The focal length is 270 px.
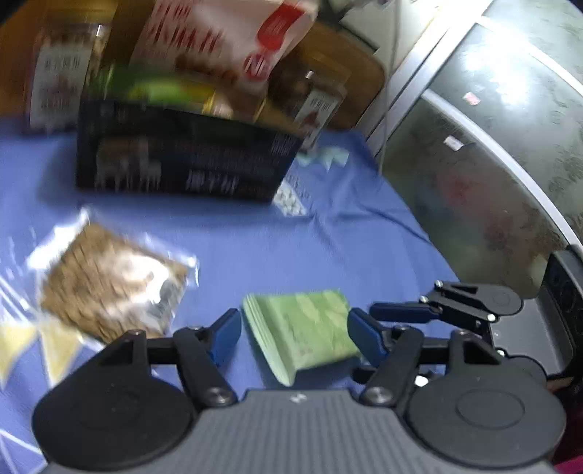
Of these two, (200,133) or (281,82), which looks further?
(281,82)

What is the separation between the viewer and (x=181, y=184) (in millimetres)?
217

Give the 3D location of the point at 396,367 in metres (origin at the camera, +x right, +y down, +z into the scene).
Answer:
(0.029, 0.034, 0.070)

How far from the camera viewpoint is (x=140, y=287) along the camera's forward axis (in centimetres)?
14.2

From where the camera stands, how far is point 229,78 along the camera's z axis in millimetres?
284

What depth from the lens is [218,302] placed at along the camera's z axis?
0.578 feet

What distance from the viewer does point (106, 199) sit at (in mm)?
181

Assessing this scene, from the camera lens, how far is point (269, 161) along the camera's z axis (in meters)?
0.242

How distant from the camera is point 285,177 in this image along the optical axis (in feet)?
1.142

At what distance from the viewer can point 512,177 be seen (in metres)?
0.412

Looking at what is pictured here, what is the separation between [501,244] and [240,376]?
0.559 meters

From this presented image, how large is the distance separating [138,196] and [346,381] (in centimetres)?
22.5

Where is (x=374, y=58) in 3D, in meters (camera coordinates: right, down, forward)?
(0.162, -0.410, 0.457)

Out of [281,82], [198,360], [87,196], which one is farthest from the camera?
[281,82]

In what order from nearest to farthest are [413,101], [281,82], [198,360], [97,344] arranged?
[198,360] → [97,344] → [281,82] → [413,101]

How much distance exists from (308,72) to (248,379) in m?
0.394

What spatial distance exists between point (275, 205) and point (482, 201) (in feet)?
1.491

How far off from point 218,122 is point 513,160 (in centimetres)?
55.3

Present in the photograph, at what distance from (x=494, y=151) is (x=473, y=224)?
16.5 cm

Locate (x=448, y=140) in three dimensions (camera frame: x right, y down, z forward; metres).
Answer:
(0.332, -0.243, 0.499)

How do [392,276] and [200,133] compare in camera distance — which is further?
[392,276]

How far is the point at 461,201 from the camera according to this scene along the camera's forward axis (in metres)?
0.507

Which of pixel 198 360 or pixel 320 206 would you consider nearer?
pixel 198 360
